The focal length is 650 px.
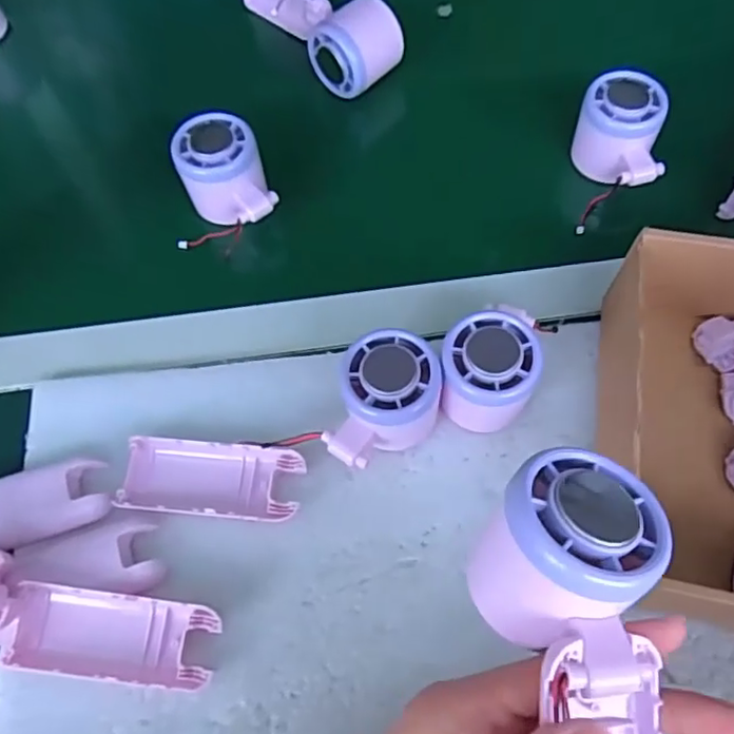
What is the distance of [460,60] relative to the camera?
91.6 cm

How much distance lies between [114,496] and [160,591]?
2.43 inches

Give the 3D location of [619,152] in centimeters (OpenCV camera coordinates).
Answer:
(18.0, -15.1, 46.2)

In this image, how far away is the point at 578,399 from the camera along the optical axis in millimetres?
397

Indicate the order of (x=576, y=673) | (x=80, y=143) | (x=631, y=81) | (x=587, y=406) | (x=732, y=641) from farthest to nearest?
(x=80, y=143) > (x=631, y=81) > (x=587, y=406) > (x=732, y=641) > (x=576, y=673)

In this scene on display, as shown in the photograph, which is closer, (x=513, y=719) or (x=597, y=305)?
(x=513, y=719)

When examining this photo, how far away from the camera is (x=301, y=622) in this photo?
345 millimetres

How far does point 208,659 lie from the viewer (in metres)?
0.337

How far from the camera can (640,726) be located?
200 mm

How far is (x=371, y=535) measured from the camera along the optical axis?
14.27 inches

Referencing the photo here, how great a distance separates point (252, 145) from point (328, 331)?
13.8 cm

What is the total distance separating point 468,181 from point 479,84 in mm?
128

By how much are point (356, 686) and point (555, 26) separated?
33.54 inches

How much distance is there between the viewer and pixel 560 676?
0.622ft

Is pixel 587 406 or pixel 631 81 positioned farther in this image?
pixel 631 81

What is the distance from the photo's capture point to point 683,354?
1.313ft

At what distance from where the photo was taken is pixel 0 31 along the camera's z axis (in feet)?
1.990

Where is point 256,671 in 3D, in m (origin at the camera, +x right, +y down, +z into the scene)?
(-0.058, 0.161, 0.335)

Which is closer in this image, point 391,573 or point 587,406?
point 391,573

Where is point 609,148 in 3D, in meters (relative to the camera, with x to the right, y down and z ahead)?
(0.173, -0.155, 0.465)

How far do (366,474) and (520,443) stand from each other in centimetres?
9.5

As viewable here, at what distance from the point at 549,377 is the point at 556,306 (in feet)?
0.180

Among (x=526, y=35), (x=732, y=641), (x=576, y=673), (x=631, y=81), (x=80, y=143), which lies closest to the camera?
(x=576, y=673)
